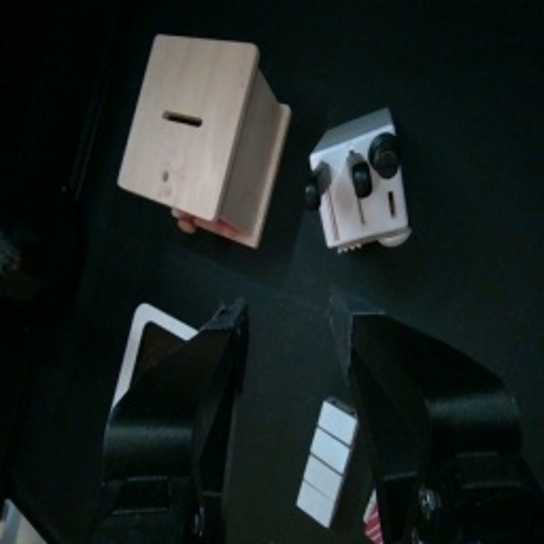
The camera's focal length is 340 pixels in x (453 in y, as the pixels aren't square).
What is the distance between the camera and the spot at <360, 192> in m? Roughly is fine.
The spot at <360, 192> appears at a camera distance of 0.25 m.
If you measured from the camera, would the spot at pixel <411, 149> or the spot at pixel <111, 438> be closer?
Looking at the spot at pixel <411, 149> and the spot at pixel <111, 438>, the camera sits closer to the spot at pixel <111, 438>.
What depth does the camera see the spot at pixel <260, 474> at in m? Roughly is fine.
From the viewpoint of this photo, the spot at pixel <260, 474> is 0.41 m away.
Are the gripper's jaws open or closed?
The gripper's jaws are open.
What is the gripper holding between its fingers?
Nothing
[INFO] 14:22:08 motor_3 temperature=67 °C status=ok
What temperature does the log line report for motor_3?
The log line reports 67 °C for motor_3.
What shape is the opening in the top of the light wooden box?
A narrow slot
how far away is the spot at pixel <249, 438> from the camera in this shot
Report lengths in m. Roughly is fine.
The camera's distance to the spot at pixel <249, 438> comes out to 0.42 m.
